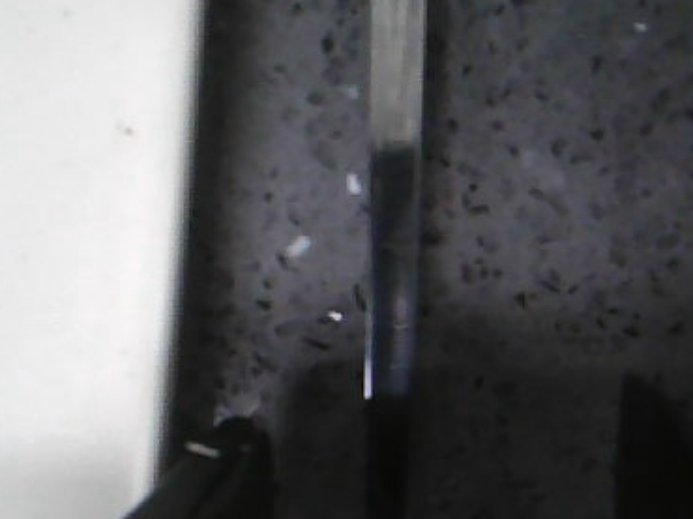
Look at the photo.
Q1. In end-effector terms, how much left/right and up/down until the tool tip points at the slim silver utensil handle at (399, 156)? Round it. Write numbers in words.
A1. one centimetre left, then three centimetres up

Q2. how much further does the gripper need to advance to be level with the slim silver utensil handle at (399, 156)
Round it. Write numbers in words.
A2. three centimetres

